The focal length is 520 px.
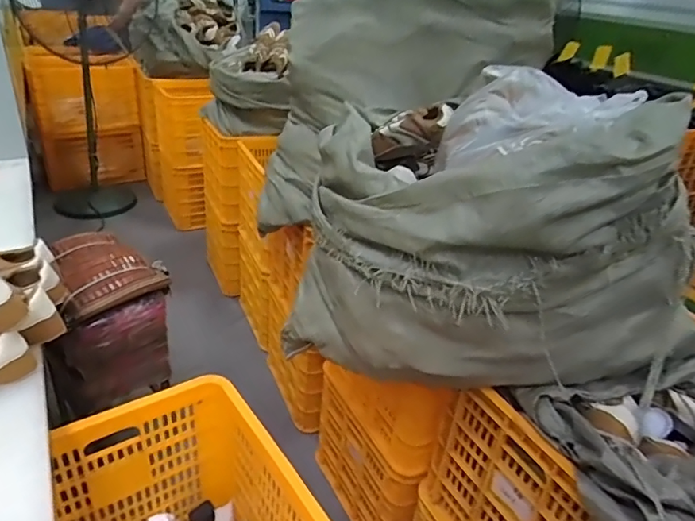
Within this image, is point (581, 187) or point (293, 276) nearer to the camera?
point (581, 187)

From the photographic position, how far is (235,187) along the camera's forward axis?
204.5 centimetres

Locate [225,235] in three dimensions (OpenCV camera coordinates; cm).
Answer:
(-52.4, -10.8, 220.0)

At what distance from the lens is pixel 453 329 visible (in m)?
0.799

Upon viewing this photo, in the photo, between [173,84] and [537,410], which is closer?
[537,410]

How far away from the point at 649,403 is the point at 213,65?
1879 millimetres

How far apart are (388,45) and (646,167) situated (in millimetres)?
645

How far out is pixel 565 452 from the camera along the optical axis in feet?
2.570

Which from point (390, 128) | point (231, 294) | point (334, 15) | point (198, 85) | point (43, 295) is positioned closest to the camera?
point (43, 295)

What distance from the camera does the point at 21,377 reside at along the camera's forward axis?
0.741 m

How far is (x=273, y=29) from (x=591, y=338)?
182.5 centimetres

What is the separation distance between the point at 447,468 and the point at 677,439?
1.347ft

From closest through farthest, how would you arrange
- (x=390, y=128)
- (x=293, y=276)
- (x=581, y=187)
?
(x=581, y=187)
(x=390, y=128)
(x=293, y=276)

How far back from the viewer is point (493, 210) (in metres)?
0.710

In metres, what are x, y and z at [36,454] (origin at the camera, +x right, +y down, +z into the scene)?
(-0.396, 0.248, 0.637)

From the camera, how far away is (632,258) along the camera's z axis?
848mm

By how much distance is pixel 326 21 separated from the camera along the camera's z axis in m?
1.175

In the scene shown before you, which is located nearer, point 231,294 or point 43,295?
point 43,295

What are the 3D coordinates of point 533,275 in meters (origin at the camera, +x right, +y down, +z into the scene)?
(0.263, 0.022, 0.758)

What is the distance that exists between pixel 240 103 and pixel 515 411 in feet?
5.253

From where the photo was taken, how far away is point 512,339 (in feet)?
2.557

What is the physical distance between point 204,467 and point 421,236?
656 millimetres

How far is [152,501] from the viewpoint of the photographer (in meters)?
0.982
